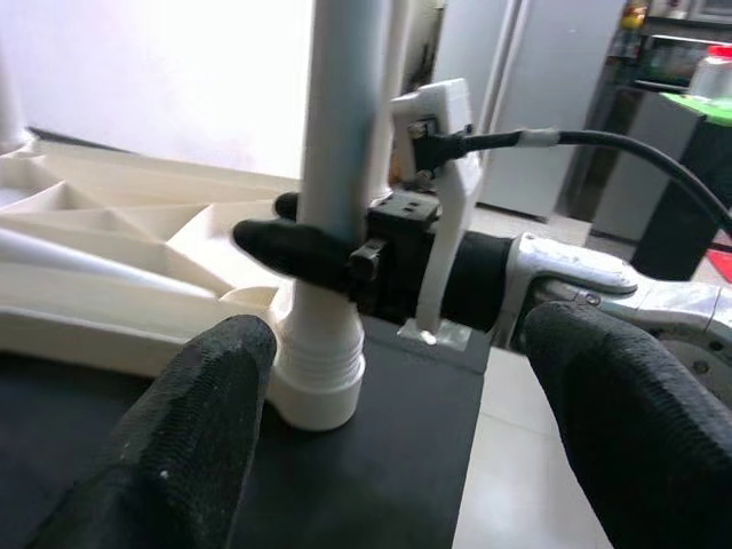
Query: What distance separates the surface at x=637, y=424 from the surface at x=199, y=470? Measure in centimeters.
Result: Around 6.1 cm
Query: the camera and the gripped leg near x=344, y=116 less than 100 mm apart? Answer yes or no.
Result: No
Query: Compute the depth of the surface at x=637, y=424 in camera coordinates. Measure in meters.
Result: Around 0.067 m
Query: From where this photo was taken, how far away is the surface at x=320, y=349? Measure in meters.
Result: Around 0.277 m
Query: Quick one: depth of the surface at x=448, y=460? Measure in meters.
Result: Around 0.291 m
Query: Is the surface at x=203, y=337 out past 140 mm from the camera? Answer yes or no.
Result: No
